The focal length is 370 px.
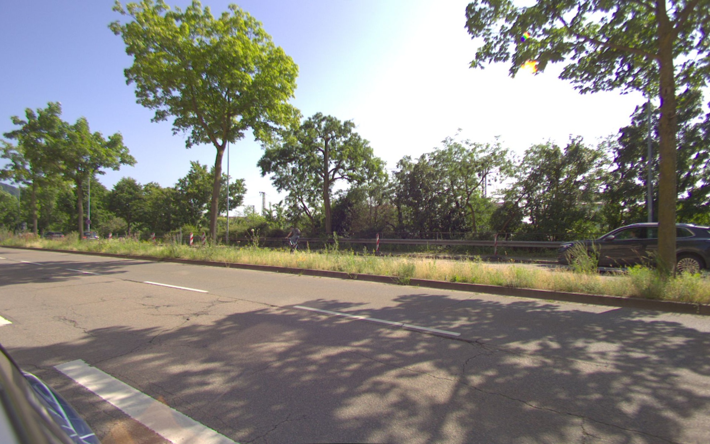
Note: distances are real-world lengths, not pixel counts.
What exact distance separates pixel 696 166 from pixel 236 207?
35948 mm

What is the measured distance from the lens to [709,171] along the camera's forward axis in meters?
19.2

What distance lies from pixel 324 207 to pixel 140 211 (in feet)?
85.1

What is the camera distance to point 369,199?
30.4 metres

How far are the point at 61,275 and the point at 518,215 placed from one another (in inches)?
834

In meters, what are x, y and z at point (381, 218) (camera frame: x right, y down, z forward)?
(2.61, -0.15, 30.11)

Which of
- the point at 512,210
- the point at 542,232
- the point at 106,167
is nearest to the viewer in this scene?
the point at 542,232

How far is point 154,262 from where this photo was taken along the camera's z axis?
15853mm

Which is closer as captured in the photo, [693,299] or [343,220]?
[693,299]

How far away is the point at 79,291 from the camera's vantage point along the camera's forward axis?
8.81m

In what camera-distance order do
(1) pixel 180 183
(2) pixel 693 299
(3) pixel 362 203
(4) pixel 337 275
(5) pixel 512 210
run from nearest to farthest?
(2) pixel 693 299 → (4) pixel 337 275 → (5) pixel 512 210 → (3) pixel 362 203 → (1) pixel 180 183

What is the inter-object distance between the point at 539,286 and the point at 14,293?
11.8 m

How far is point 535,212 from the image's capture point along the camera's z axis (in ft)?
68.1

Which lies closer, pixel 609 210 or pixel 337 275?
pixel 337 275

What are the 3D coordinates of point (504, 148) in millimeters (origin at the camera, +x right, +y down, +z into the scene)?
(9184, -4150, 21796)

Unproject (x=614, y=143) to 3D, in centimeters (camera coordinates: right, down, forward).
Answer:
(1557, -441, 2169)

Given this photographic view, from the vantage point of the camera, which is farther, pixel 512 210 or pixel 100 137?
pixel 100 137

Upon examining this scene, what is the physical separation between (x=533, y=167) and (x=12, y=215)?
95318 mm

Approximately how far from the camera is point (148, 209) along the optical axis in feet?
160

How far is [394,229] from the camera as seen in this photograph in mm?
26294

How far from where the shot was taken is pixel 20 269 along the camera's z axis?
47.1 feet

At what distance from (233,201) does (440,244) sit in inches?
922

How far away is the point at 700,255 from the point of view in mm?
10825
